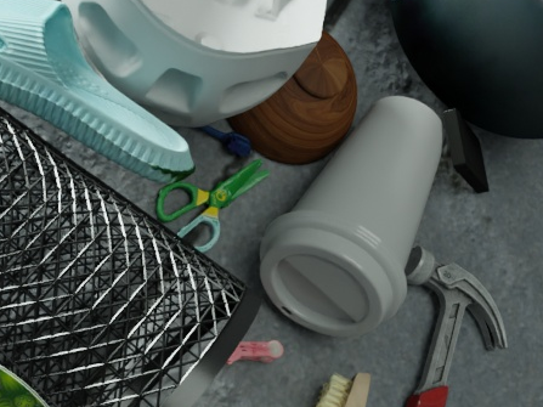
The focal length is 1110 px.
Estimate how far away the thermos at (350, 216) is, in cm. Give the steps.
Edges: (441, 119), (278, 310)
True size across the view ≈ 22.6 cm
Apparent size = √((441 − 278)² + (310 − 119)²) = 251 px
Depth = focal length × true size / apparent size = 1110 × 22.6 / 251 = 99.9 cm
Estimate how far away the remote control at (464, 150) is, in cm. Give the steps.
Edges: (456, 110), (472, 189)
True size across the view ≈ 8.0 cm
Apparent size = √((472 − 456)² + (189 − 110)²) = 81 px
Depth = focal length × true size / apparent size = 1110 × 8.0 / 81 = 109.6 cm
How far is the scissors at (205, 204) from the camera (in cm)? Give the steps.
Edges: (261, 158), (194, 248)
True size across the view ≈ 10.0 cm
Apparent size = √((261 − 194)² + (248 − 158)²) = 112 px
Depth = focal length × true size / apparent size = 1110 × 10.0 / 112 = 99.1 cm
